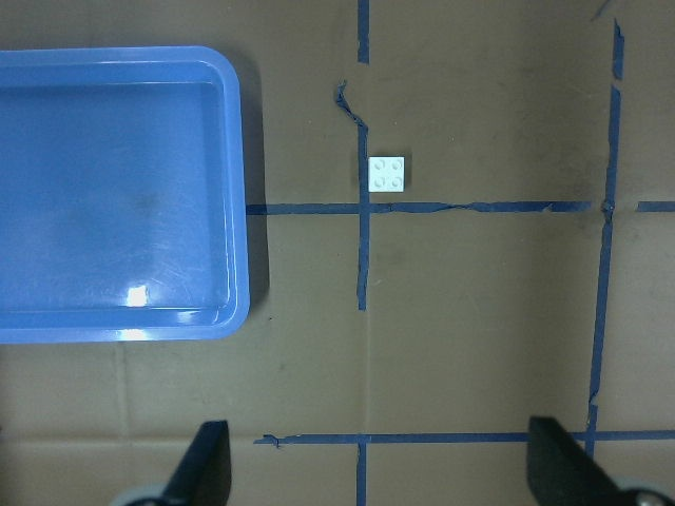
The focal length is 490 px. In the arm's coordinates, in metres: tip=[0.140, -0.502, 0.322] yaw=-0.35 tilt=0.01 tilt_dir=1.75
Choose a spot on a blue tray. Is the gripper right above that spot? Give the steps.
Blue tray: at (122, 210)
Going straight down, the gripper lands at: (354, 283)
Error right in the picture ≈ -0.224 m
Error up in the picture ≈ 0.077 m
Picture right, in the arm's axes = (cos(yaw), sin(yaw)) = (cos(-0.35), sin(-0.35)) = (0.939, -0.343)
Picture up, in the arm's axes = (-sin(yaw), cos(yaw)) = (0.343, 0.939)
Move = error right * picture right + error up * picture up = -0.224 * (0.939, -0.343) + 0.077 * (0.343, 0.939) = (-0.184, 0.149) m
Goal = tip + move = (0.140, -0.502) + (-0.184, 0.149) = (-0.044, -0.353) m
Distance to move = sqrt((-0.184)^2 + 0.149^2) = 0.237 m
Lined up (within 0.02 m)? 0.237 >= 0.02, so no
